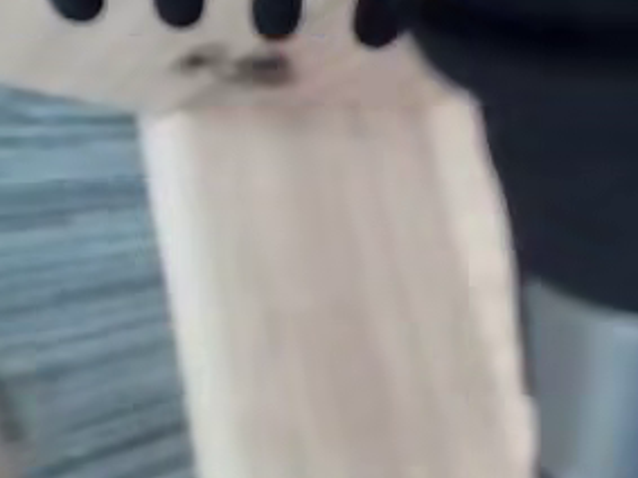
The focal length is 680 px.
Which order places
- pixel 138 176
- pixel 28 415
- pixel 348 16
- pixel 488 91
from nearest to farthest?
pixel 488 91 < pixel 348 16 < pixel 28 415 < pixel 138 176

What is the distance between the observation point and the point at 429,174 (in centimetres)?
78.6

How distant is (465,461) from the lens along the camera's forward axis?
74.0 cm

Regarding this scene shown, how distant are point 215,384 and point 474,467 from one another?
308 mm

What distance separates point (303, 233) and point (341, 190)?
0.07 m

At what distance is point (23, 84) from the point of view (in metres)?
0.51

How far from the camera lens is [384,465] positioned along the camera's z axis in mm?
675

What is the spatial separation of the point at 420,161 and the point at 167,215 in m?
0.31

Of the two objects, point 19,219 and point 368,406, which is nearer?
point 19,219

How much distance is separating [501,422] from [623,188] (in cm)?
76.1

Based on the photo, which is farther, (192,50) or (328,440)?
(328,440)

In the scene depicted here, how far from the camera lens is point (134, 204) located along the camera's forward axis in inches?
24.65

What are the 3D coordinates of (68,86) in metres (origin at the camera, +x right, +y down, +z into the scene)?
(-0.199, -0.122, 0.517)

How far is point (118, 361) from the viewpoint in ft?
1.95

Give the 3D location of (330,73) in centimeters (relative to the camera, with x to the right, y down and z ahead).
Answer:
(0.9, -14.3, 57.1)

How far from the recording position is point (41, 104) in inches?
22.92

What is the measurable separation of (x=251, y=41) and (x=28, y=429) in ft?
1.14

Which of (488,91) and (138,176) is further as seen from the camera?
(138,176)

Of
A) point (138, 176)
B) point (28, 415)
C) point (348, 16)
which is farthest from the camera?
point (138, 176)

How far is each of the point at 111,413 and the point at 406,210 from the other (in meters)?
0.36

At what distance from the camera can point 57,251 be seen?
57.3 cm

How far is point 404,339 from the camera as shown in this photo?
71.8 centimetres

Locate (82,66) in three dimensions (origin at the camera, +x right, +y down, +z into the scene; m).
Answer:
(-0.176, -0.129, 0.482)
